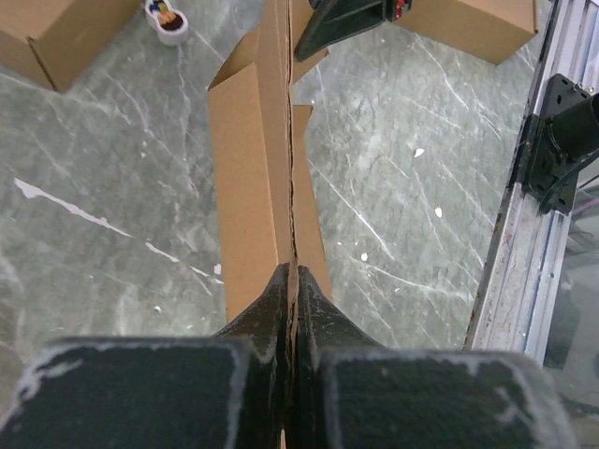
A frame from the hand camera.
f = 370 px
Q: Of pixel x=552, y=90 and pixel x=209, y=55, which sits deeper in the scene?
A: pixel x=552, y=90
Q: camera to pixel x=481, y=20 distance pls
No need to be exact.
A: 42cm
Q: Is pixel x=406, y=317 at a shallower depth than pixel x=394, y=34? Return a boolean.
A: true
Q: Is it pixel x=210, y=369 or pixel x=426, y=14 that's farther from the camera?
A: pixel x=426, y=14
